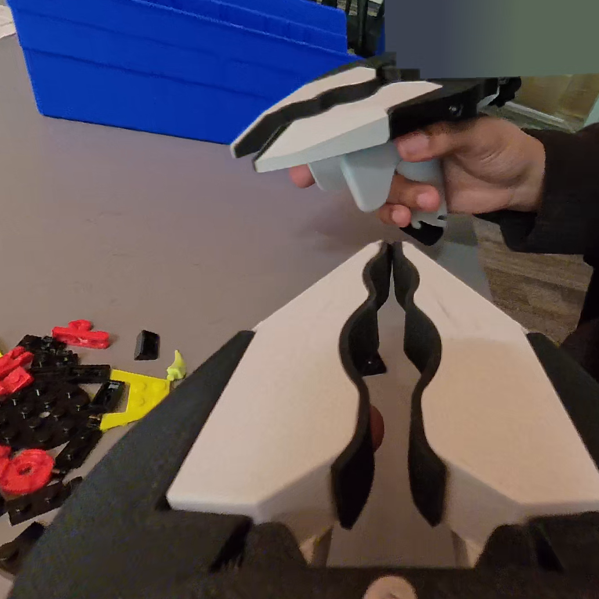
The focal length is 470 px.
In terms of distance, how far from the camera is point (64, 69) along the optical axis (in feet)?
1.279

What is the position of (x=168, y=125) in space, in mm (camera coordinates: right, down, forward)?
(-101, -149, 426)

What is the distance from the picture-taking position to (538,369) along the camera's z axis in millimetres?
79

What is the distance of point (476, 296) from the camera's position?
0.100 meters

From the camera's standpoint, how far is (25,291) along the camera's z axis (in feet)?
0.886

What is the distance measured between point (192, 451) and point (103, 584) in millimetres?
19

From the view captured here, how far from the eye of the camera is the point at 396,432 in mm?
230

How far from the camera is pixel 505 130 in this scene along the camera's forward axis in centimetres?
25.2

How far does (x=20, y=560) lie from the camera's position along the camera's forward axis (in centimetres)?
17.3

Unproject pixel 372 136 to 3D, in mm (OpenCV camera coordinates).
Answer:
(37, -78, 216)

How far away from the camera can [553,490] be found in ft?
0.198

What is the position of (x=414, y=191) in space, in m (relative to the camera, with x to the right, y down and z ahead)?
(0.072, -0.065, 0.268)

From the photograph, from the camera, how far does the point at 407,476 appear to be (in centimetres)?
21.3
